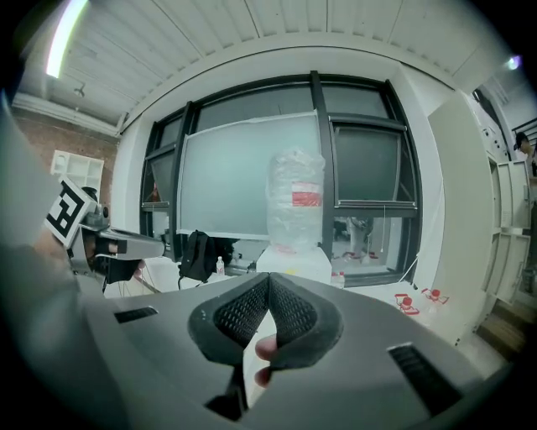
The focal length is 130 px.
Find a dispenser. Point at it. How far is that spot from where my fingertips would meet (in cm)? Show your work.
Where the fingertips would meet: at (261, 270), depth: about 10.7 cm
Dispenser: at (294, 262), depth: about 47.8 cm
Forward = object depth - fingertip depth = 47.8 - 10.7 = 37.1 cm
Right of the fingertips: about 10.5 cm
Down from the fingertips: about 15.2 cm
Straight-line distance = sqrt(forward^2 + right^2 + down^2) = sqrt(37.1^2 + 10.5^2 + 15.2^2) = 41.4 cm
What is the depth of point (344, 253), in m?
1.055
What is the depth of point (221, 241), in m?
1.340
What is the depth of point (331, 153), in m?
0.961
